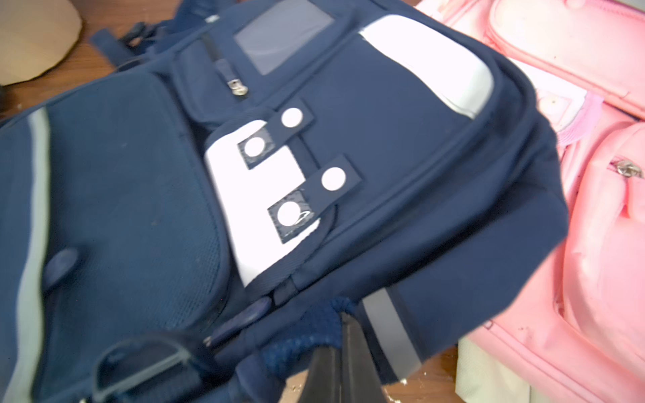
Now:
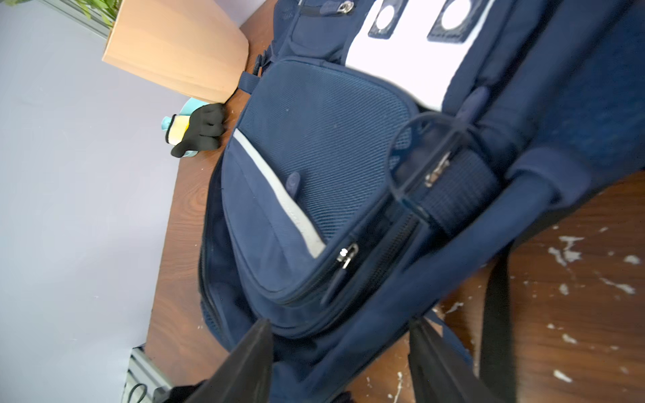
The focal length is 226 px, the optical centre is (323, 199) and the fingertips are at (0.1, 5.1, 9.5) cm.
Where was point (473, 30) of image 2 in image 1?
[293, 239]
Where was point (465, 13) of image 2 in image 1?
[292, 222]
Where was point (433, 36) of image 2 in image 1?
[270, 213]
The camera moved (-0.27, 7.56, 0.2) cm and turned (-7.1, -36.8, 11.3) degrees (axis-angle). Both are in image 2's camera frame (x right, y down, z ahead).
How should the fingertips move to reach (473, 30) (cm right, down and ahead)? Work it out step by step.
In image 1: (293, 239)
Lens distortion: small, but non-square pixels can throw off triangulation
Depth ≈ 11.4 cm
Right of the camera ≈ 7.6 cm
Down from the camera ≈ -7.9 cm
Offset = (right, down, depth) - fingertips = (7.6, -7.9, 11.4) - (0.1, 5.1, 9.5) = (7.5, -13.0, 1.9) cm
Is that point where the fingertips would close? no
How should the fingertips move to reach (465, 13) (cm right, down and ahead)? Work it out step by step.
In image 1: (292, 222)
Lens distortion: small, but non-square pixels can throw off triangulation
Depth ≈ 11.8 cm
Right of the camera ≈ 7.4 cm
Down from the camera ≈ -9.1 cm
Offset = (right, down, depth) - fingertips = (7.4, -9.1, 11.8) - (0.1, 5.1, 9.5) = (7.3, -14.2, 2.3) cm
Is that point where the fingertips would close? no
